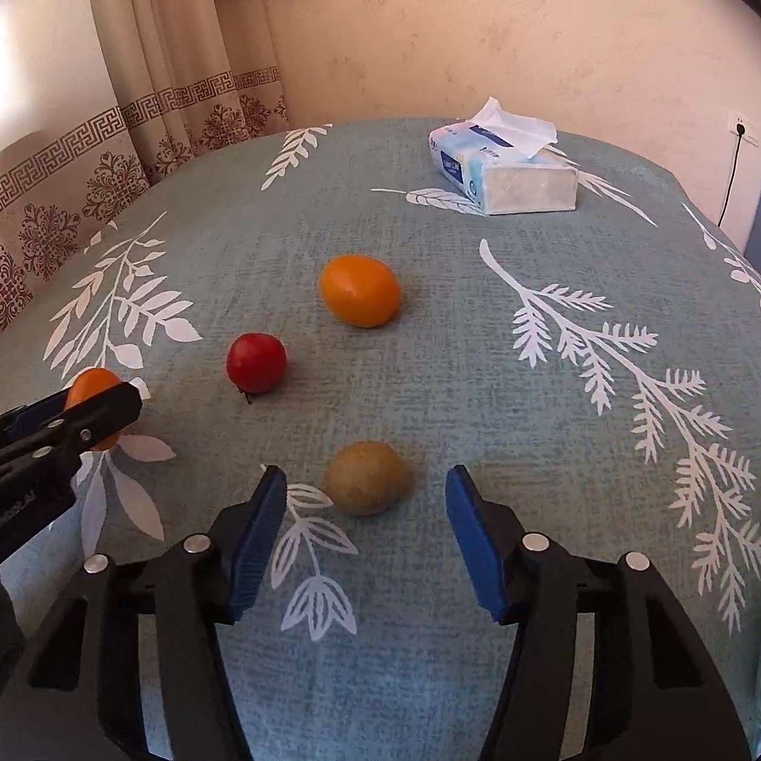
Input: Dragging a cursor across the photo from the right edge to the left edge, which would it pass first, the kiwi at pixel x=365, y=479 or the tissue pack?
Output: the tissue pack
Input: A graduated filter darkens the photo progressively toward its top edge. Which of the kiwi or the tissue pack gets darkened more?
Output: the tissue pack
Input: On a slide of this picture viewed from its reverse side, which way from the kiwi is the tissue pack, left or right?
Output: left
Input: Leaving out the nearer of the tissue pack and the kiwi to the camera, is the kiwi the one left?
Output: no
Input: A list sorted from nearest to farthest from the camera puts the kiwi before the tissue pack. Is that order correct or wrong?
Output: correct
